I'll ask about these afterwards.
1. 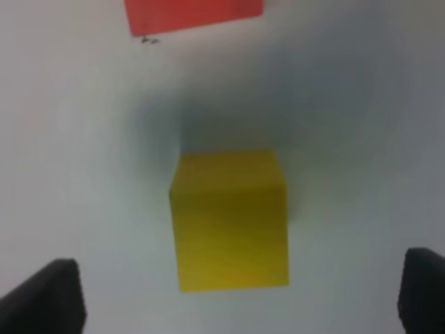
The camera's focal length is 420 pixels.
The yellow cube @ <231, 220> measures 1.6 in across.
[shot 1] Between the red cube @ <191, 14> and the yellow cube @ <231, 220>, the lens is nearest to the red cube.
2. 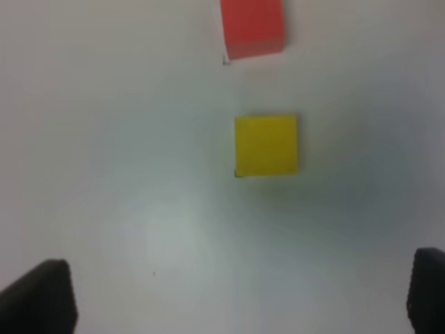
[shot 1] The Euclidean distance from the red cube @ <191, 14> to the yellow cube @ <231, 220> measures 2.8 in.
